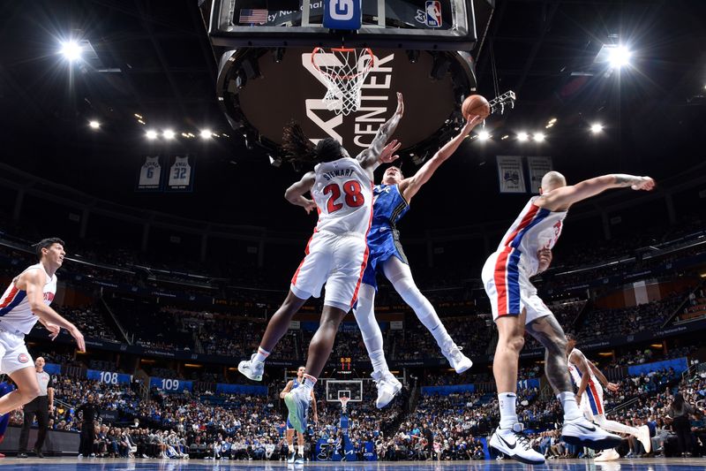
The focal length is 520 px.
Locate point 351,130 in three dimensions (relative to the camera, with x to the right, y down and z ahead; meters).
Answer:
(-0.03, -2.26, 11.28)

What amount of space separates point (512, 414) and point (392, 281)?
6.79 ft

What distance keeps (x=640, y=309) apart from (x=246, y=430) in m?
22.1

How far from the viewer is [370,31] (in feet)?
19.2

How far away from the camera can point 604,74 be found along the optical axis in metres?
18.8

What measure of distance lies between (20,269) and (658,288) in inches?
1434

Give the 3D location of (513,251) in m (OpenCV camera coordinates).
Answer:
(1.33, 0.13, 4.35)

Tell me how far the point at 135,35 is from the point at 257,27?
509 inches

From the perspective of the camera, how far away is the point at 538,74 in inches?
729

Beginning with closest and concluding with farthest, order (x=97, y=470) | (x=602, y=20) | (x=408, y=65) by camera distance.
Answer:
(x=97, y=470) < (x=408, y=65) < (x=602, y=20)

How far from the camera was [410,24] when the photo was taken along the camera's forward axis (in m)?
6.55

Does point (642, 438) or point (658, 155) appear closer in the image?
point (642, 438)

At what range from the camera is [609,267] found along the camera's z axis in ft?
101

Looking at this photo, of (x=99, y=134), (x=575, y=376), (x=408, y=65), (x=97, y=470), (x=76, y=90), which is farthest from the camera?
(x=99, y=134)

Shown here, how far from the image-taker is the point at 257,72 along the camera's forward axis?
9758 millimetres

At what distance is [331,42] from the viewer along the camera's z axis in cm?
598

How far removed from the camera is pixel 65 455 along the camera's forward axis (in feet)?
44.4

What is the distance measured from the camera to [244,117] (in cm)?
1116

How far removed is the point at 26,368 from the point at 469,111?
4968 mm

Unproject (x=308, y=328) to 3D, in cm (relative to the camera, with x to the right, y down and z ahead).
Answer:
(-318, 661, 3734)

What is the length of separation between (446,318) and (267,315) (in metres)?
12.7

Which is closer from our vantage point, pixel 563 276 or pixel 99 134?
pixel 99 134

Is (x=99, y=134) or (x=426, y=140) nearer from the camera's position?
(x=426, y=140)
